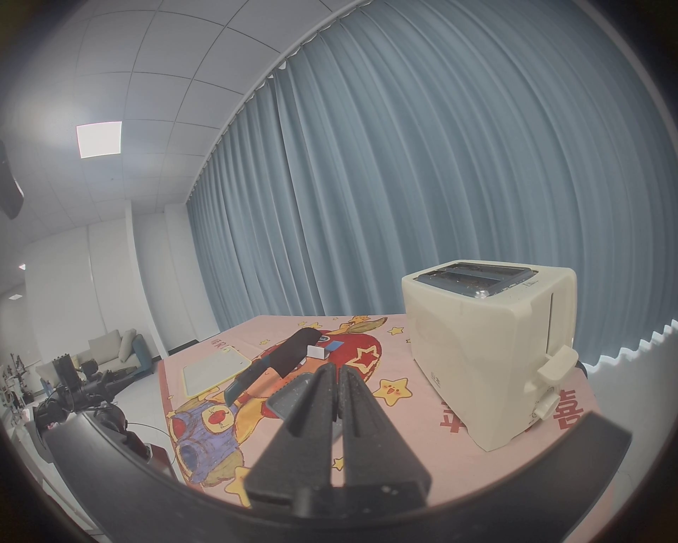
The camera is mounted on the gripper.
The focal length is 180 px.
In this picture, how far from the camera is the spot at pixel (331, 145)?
I'd estimate 100.7 cm.
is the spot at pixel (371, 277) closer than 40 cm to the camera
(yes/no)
No
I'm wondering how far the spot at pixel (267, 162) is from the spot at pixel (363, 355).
Straight line: 162.4 cm.
